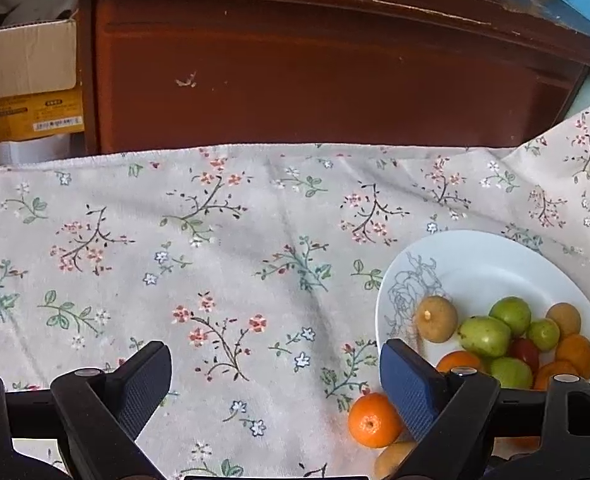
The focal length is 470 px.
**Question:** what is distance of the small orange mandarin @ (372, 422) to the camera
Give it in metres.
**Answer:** 0.229

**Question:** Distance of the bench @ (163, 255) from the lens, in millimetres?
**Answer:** 298

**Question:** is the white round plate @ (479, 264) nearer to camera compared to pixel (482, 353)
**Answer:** no

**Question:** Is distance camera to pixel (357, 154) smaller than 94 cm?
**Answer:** yes

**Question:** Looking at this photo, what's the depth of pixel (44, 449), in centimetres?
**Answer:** 19.7

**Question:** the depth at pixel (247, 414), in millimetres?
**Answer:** 242

